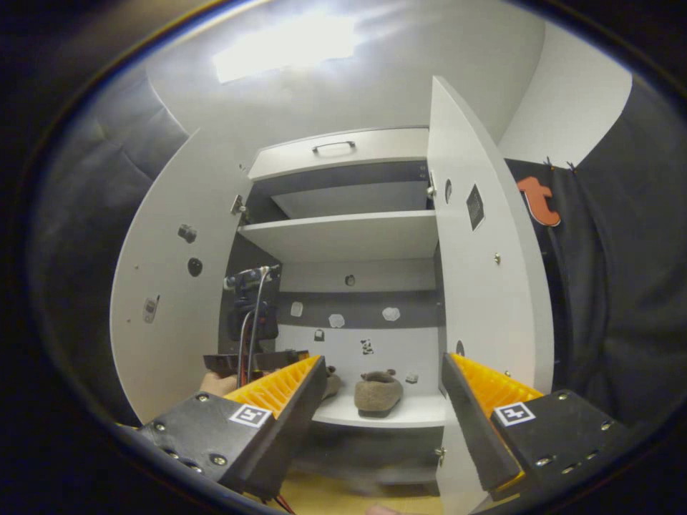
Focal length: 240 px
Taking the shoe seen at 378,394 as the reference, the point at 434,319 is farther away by 22.3 centimetres.
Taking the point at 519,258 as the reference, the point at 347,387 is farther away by 44.2 centimetres.
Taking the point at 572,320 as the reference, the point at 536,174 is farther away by 24.6 centimetres.
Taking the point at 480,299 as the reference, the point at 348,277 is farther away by 51.2 centimetres.
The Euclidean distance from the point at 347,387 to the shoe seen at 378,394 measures 24.8 centimetres.
